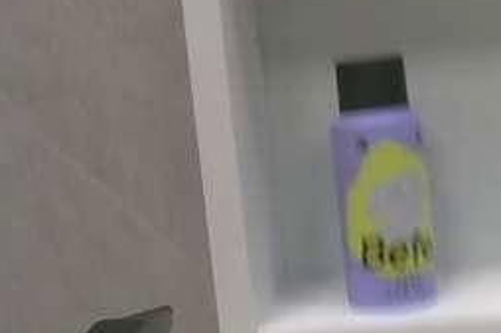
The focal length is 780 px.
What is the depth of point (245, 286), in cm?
37.1
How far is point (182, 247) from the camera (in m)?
0.481
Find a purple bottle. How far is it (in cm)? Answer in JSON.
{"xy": [379, 162], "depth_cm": 38.8}
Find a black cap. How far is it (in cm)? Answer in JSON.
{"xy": [371, 83], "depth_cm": 39.5}
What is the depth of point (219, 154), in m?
0.374
